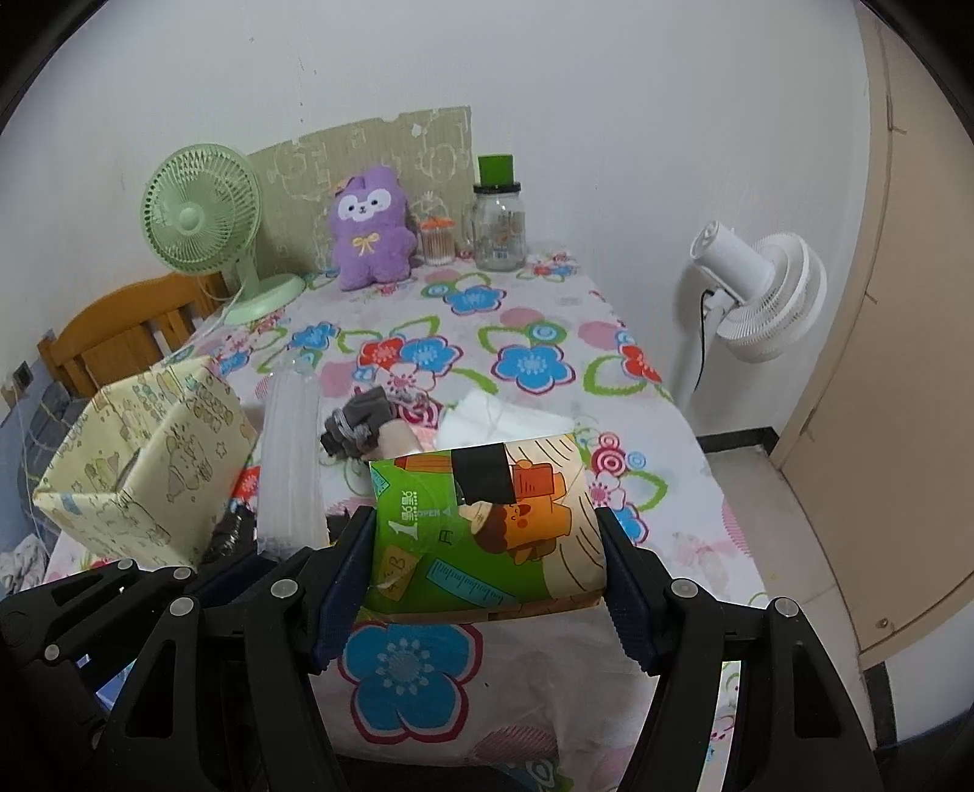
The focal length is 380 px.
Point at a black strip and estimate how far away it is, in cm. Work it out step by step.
Position in the image: (480, 472)
Edges: (455, 480), (510, 472)
Size in the image = √((510 − 455)² + (480 − 472)²) = 56 px
Physical size ≈ 1.7 cm
Depth = focal length × physical size ÷ size in the image = 380 × 1.7 ÷ 56 = 11.5 cm
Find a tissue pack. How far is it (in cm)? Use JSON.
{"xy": [487, 530], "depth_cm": 10.3}
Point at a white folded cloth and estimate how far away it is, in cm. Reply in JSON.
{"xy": [504, 420], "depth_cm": 26.8}
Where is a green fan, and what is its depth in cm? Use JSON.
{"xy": [201, 220], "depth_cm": 36.3}
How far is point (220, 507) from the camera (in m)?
0.241
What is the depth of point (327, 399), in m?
0.349
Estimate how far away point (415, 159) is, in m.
0.541
